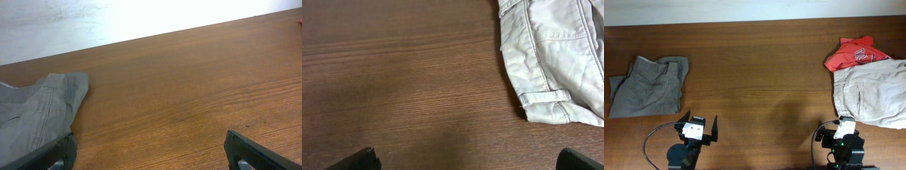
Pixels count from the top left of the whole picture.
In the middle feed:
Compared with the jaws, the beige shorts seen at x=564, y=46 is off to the right.
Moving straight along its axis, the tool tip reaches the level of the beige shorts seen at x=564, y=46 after 12 cm.
